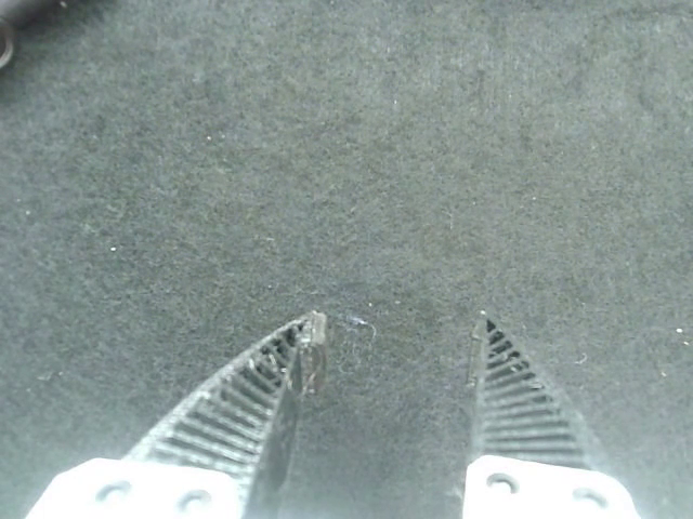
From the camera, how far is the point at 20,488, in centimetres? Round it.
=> 16 cm
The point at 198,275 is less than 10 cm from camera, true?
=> no
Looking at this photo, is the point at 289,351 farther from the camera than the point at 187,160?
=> no
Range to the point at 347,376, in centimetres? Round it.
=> 17 cm
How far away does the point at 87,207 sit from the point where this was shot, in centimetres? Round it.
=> 17 cm
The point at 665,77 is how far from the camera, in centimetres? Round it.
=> 19 cm
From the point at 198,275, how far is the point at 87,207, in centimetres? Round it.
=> 5 cm
